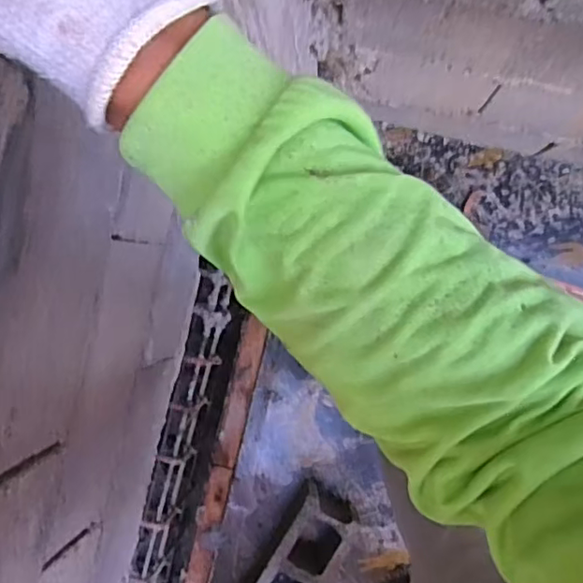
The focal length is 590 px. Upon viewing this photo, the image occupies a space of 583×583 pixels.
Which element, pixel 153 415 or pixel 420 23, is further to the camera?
pixel 153 415

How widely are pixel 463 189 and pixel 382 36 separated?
0.461 metres

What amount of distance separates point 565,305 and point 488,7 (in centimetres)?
56.0

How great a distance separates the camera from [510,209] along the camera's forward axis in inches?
46.39

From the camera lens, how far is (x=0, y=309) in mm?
474

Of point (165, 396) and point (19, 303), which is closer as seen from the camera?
point (19, 303)

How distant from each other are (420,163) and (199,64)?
1.060 meters

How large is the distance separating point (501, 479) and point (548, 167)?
1.088 meters

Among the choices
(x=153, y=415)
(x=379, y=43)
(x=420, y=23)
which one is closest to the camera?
(x=420, y=23)

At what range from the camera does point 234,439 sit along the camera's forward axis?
1.225 meters

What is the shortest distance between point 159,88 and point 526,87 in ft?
2.671

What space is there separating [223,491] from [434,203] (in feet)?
3.665

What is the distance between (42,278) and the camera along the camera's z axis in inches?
20.79

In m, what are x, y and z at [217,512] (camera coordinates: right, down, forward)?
(-0.155, 0.461, 1.224)

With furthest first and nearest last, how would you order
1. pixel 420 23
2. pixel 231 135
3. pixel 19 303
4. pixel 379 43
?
1. pixel 379 43
2. pixel 420 23
3. pixel 19 303
4. pixel 231 135

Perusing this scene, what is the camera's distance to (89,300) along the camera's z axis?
64.2 centimetres

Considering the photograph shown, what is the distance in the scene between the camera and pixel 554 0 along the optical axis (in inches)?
24.34

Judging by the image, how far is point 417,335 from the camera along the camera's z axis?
0.686 ft

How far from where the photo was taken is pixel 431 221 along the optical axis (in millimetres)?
214

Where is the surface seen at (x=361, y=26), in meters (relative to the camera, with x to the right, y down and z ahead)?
(0.092, -0.348, 0.785)

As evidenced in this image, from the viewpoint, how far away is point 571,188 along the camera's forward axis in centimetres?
116.6

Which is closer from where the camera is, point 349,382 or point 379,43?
point 349,382

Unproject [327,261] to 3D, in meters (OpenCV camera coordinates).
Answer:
(0.013, -0.010, 0.206)
